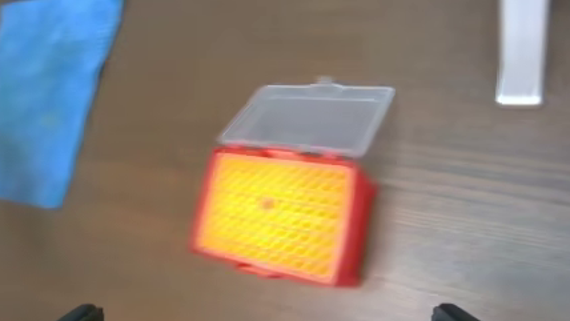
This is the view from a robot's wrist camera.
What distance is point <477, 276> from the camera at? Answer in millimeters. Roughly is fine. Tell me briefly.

Depth: 298 mm.

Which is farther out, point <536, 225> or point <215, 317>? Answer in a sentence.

That's point <215, 317>.

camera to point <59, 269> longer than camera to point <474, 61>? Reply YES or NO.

YES

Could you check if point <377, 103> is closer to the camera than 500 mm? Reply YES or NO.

YES

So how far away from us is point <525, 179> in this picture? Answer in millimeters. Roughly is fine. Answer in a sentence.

It's about 304 mm away.

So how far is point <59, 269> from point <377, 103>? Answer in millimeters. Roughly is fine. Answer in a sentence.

It comes to 392 mm.

